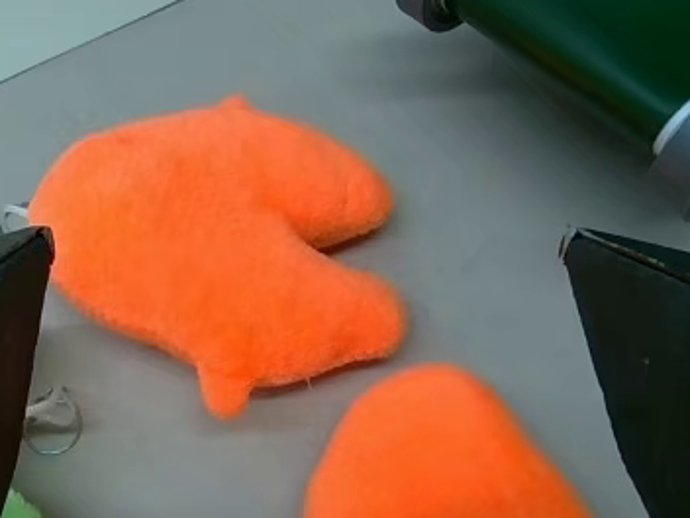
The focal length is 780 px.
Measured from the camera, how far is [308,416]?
0.710 ft

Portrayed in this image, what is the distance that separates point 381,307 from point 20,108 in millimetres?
167

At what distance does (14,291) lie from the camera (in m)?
0.08

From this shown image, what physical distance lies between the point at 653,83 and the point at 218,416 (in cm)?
14.7

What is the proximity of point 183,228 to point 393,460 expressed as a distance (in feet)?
0.27

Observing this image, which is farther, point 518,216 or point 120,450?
point 518,216

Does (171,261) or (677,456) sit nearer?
(677,456)

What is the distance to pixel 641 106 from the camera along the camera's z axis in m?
0.21

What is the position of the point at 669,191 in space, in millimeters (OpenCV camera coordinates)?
(82, -18, 207)

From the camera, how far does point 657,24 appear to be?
0.742 feet

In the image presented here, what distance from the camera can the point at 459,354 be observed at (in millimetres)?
230

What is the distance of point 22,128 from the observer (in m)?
0.28

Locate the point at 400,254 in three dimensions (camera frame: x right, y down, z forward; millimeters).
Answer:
(17, -2, 249)

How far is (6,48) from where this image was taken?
307mm

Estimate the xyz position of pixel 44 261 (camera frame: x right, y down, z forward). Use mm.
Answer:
(-39, 0, 96)

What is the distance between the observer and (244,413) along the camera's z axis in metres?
0.22

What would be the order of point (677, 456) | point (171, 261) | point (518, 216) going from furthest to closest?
1. point (518, 216)
2. point (171, 261)
3. point (677, 456)

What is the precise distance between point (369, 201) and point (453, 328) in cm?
4.6

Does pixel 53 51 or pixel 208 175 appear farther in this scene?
pixel 53 51

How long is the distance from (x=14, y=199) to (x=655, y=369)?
23.0cm

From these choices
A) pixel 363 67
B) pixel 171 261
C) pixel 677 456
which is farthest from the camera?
pixel 363 67

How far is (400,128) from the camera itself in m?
0.28
